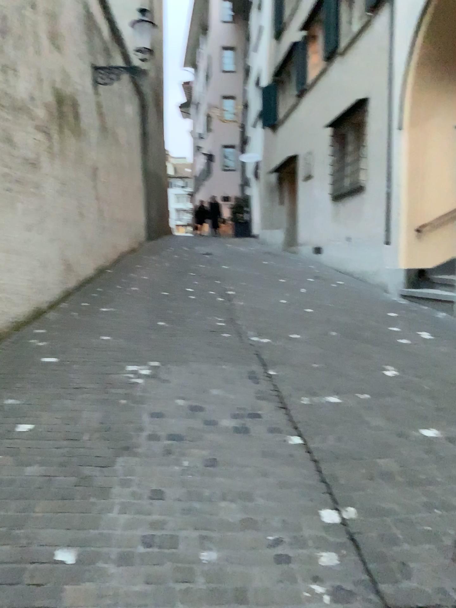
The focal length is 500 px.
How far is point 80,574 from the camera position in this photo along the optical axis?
1.91 metres

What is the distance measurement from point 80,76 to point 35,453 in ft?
6.48

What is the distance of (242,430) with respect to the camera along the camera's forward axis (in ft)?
10.7

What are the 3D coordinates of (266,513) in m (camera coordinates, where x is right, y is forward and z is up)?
(0.18, 2.38, -1.02)

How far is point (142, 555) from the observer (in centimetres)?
204

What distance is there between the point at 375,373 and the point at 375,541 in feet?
7.36

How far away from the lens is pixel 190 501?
2.44 metres

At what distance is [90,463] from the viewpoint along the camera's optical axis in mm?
2734

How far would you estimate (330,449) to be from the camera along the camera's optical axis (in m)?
3.05

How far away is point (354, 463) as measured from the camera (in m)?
2.88

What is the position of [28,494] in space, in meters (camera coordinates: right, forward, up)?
(-0.95, 2.42, -0.94)

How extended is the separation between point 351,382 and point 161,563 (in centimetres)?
250

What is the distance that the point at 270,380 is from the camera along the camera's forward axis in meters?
4.18

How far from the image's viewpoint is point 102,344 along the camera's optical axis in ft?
15.9

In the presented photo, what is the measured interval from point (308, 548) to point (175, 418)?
1.44 m

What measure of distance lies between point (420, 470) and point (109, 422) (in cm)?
189

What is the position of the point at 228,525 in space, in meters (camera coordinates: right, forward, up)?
(0.00, 2.28, -1.03)

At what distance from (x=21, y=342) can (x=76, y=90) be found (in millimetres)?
3285
